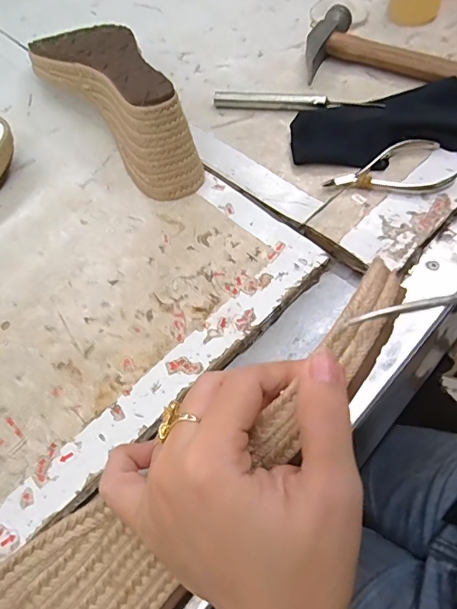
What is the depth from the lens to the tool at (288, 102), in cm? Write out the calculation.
Edge pixels: (213, 99), (384, 106)
True size across the view: about 15.4 cm
Apparent size = sqrt((384 - 213)^2 + (106 - 99)^2) = 171 px
Focal length: about 440 px
Depth = focal length * true size / apparent size = 440 * 15.4 / 171 = 39.6 cm
